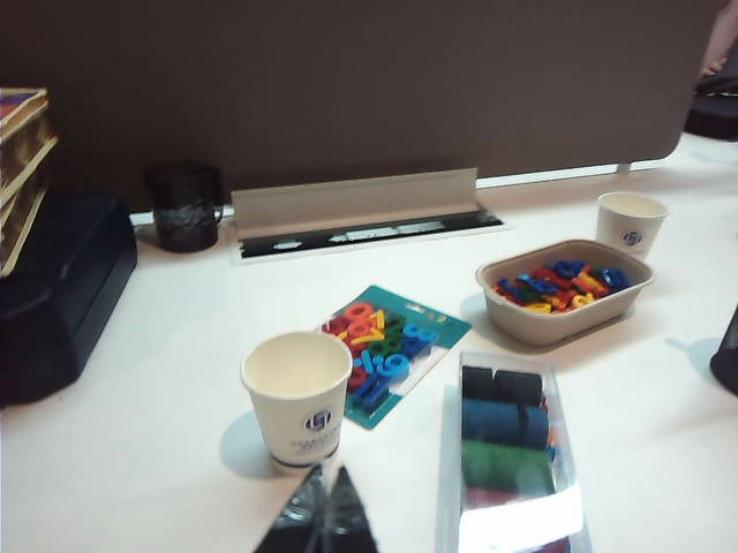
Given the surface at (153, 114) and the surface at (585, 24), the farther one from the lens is the surface at (585, 24).
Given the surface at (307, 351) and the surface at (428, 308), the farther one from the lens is the surface at (428, 308).
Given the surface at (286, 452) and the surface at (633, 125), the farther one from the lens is the surface at (633, 125).
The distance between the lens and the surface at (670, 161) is 100.5 centimetres.
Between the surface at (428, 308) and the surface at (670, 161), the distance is 71.5 centimetres.
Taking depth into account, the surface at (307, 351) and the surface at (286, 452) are 7.2 centimetres apart.
